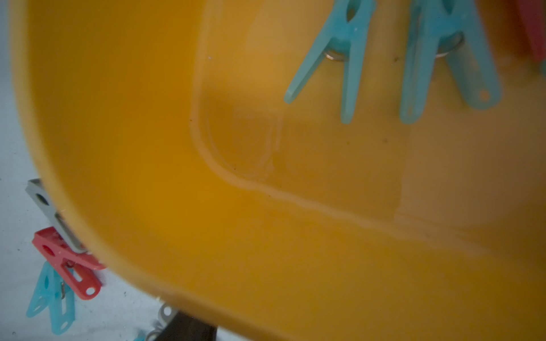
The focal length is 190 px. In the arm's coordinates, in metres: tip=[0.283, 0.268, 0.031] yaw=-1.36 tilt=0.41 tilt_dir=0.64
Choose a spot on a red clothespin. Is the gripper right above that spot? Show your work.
Red clothespin: pixel (48, 242)
Spot straight below the gripper: (273, 261)
Gap right in the image ≈ -0.153 m
Gap up in the image ≈ 0.001 m
Image right, in the arm's axes = (cos(yaw), sin(yaw)) = (cos(-1.36), sin(-1.36)) = (0.209, -0.978)
Image up, in the arm's axes = (-sin(yaw), cos(yaw)) = (0.978, 0.209)
Move = gap right * image right + gap up * image up = -0.153 * (0.209, -0.978) + 0.001 * (0.978, 0.209) = (-0.031, 0.150) m
Target = tip + move = (0.283, 0.268) + (-0.031, 0.150) = (0.252, 0.418) m
Distance to move = sqrt((-0.031)^2 + 0.150^2) = 0.153 m
Lined up (within 0.02 m)? 0.153 >= 0.02, so no
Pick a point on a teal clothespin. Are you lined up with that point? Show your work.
Teal clothespin: pixel (340, 41)
Spot straight below the gripper: (273, 261)
Gap right in the image ≈ 0.032 m
Gap up in the image ≈ 0.105 m
Image right, in the arm's axes = (cos(yaw), sin(yaw)) = (cos(-1.36), sin(-1.36)) = (0.209, -0.978)
Image up, in the arm's axes = (-sin(yaw), cos(yaw)) = (0.978, 0.209)
Move = gap right * image right + gap up * image up = 0.032 * (0.209, -0.978) + 0.105 * (0.978, 0.209) = (0.109, -0.009) m
Target = tip + move = (0.283, 0.268) + (0.109, -0.009) = (0.392, 0.259) m
Distance to move = sqrt(0.109^2 + (-0.009)^2) = 0.109 m
Lined up (within 0.02 m)? 0.109 >= 0.02, so no
